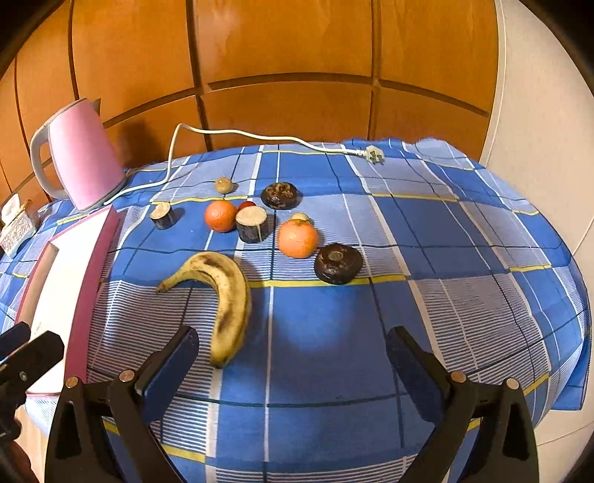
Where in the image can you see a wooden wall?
[297,56]

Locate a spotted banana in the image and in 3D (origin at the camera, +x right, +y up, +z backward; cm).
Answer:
(223,304), at (-5.2, -3.5, -16.5)

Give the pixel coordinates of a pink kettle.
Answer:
(84, 156)

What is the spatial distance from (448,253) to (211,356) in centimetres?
26.8

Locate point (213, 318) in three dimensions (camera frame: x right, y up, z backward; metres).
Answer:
(-0.067, -0.050, -0.181)

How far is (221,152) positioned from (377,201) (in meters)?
0.339

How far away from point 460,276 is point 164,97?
63.4 cm

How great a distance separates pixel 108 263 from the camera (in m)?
0.222

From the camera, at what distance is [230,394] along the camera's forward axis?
136 millimetres

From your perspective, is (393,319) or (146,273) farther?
(146,273)

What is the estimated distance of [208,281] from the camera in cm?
19.8

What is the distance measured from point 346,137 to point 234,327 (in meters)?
0.486

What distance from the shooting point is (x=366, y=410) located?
12.5 centimetres

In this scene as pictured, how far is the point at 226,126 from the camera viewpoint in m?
0.440

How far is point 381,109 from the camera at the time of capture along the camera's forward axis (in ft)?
1.347

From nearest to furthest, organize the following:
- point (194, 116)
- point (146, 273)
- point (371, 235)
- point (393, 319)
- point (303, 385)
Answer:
point (303, 385)
point (393, 319)
point (146, 273)
point (371, 235)
point (194, 116)

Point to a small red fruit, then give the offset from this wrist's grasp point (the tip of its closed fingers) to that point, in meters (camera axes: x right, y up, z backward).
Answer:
(246,204), offset (-0.056, 0.101, -0.134)

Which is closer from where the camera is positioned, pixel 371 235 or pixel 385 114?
pixel 371 235

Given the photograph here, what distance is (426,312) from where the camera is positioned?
176 millimetres

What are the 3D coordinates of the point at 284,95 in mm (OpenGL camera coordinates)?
(-16, 347, -395)

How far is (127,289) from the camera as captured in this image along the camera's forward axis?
196 mm
